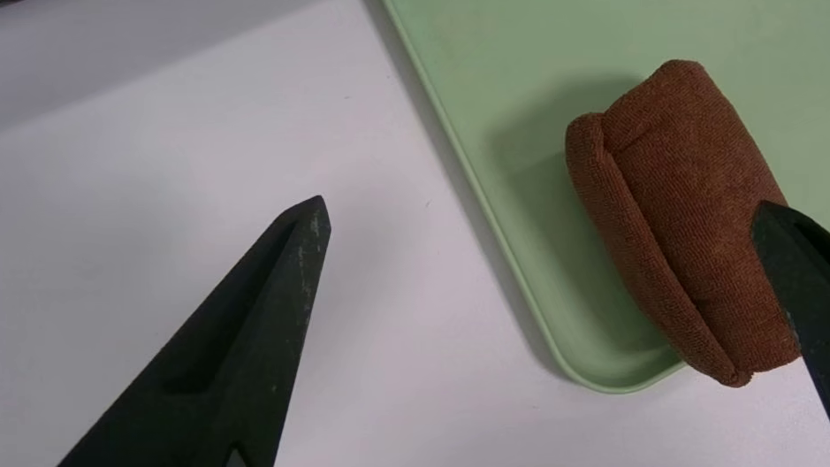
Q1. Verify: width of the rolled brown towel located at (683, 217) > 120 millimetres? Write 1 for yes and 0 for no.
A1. 0

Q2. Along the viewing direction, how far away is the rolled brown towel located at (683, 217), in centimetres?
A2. about 21.6 centimetres

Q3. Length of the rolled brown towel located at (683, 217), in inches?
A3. about 4.7 inches

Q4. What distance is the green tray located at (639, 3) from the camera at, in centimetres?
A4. about 28.6 centimetres

